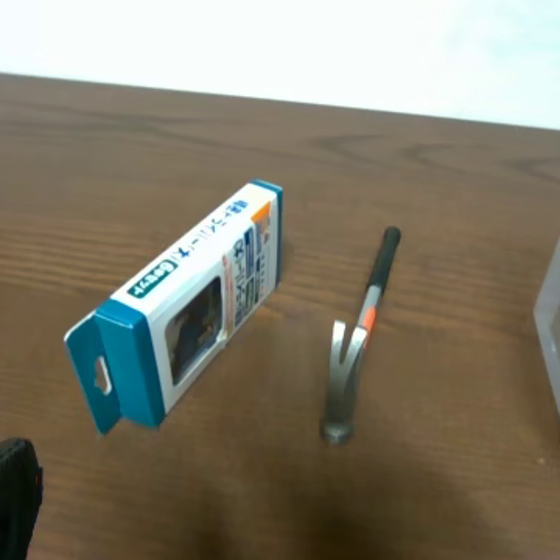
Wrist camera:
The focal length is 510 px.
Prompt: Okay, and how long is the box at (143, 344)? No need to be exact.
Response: Maybe 15 cm.

